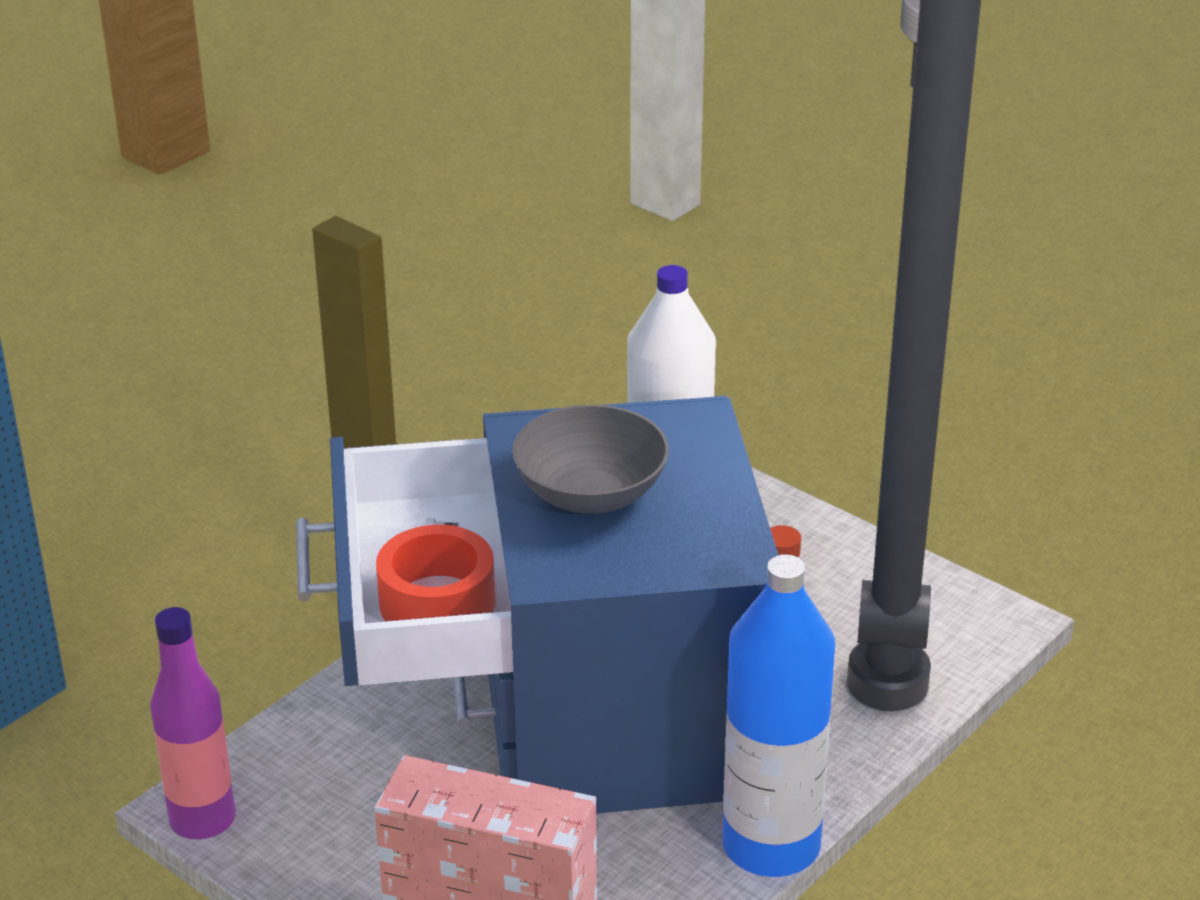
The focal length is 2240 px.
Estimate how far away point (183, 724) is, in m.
1.926
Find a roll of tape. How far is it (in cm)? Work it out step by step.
Pixel: (431, 560)
Opposite edges: (377, 575), (493, 566)
Size in the image = √((493 − 377)² + (575 − 566)²) = 116 px
Physical size ≈ 10.1 cm
Depth = focal length × physical size ÷ size in the image = 2240 × 10.1 ÷ 116 = 195.0 cm
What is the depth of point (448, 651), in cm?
191.2
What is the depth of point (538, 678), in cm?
192.8
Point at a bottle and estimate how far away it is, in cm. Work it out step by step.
Pixel: (190, 734)
Opposite edges: (154, 728), (222, 717)
Size in the image = √((222 − 154)² + (728 − 717)²) = 69 px
Physical size ≈ 5.9 cm
Depth = focal length × physical size ÷ size in the image = 2240 × 5.9 ÷ 69 = 191.5 cm
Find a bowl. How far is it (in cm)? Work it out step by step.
Pixel: (590, 457)
Opposite edges: (514, 459), (666, 459)
Size in the image = 666 − 514 = 152 px
Physical size ≈ 13.5 cm
Depth = focal length × physical size ÷ size in the image = 2240 × 13.5 ÷ 152 = 198.9 cm
